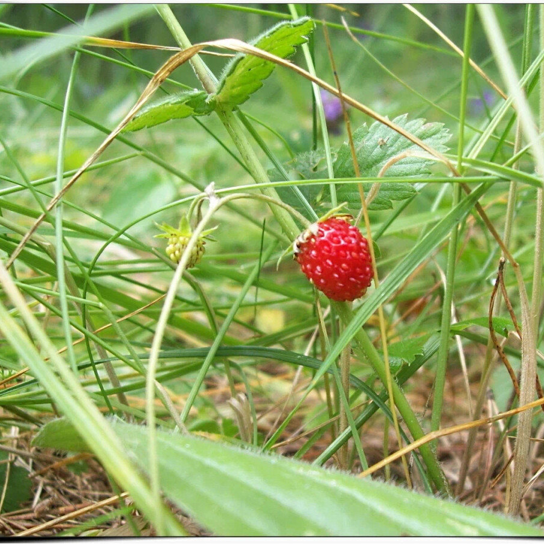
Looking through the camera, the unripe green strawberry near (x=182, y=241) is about 5 in away.
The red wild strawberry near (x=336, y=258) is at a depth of 5 in.
